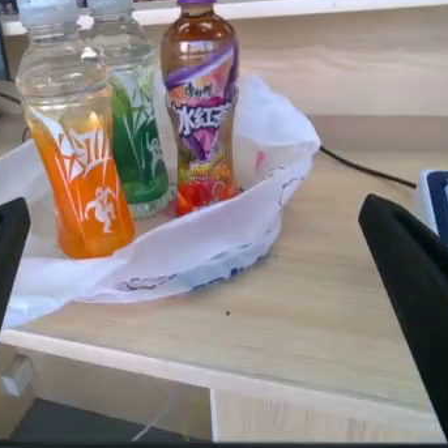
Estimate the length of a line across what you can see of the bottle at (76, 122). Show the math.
Actual size ≈ 5.8 cm
Opposite edges: (31, 129), (111, 117)
Size in the image = √((111 - 31)² + (129 - 117)²) = 81 px
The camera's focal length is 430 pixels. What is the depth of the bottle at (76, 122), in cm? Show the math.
Depth = focal length · actual size / size in the image = 430 · 5.8 / 81 = 30.8 cm
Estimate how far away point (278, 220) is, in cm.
36.8
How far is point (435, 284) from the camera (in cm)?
9.1
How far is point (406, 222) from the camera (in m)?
0.11
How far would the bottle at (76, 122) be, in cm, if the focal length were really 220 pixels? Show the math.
Depth = focal length · actual size / size in the image = 220 · 5.8 / 81 = 15.8 cm
